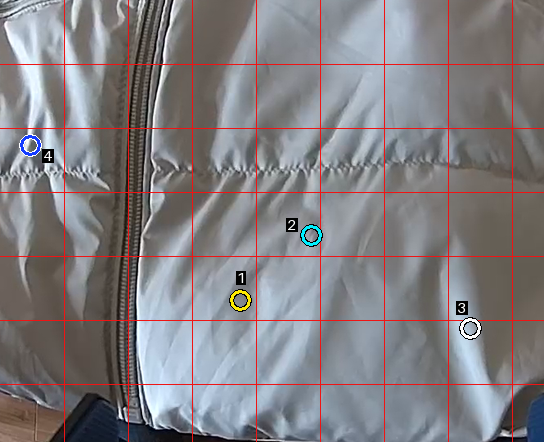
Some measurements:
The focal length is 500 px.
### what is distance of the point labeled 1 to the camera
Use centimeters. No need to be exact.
16

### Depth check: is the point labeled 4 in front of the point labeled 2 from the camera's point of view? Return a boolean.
False

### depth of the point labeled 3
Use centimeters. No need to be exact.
14

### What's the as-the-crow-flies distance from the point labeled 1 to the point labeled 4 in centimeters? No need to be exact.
11

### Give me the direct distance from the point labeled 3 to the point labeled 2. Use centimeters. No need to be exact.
6

